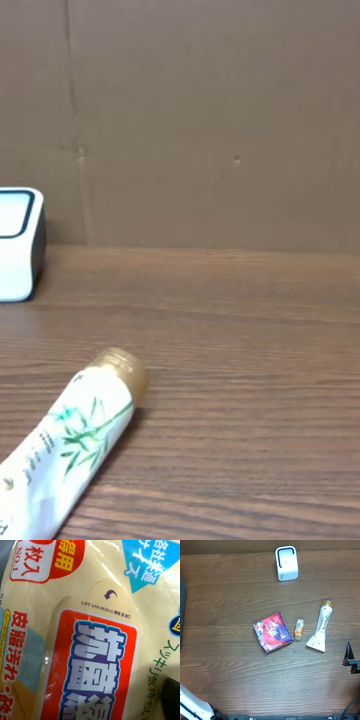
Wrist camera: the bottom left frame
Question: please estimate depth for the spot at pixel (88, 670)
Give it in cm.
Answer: Around 6.8 centimeters.

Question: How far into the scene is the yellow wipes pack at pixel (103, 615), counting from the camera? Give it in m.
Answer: Around 0.070 meters.

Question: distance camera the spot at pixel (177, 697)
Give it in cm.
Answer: Around 7.7 centimeters.

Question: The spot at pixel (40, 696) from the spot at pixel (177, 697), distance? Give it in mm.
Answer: Around 61 millimeters.

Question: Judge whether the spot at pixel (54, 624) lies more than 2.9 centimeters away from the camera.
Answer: Yep.

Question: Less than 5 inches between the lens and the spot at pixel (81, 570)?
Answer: Yep.

